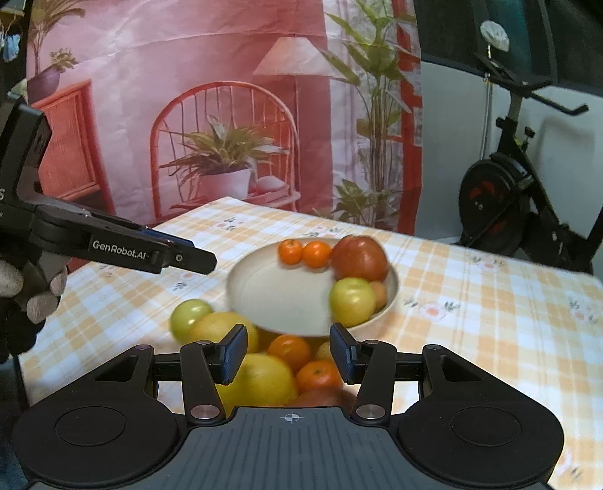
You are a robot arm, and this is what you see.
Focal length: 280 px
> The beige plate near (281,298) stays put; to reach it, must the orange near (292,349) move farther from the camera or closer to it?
farther
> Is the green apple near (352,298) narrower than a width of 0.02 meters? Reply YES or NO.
NO
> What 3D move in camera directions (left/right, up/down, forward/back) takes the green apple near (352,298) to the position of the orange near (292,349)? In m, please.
0.056 meters to the left, then 0.034 meters down, then 0.041 meters back
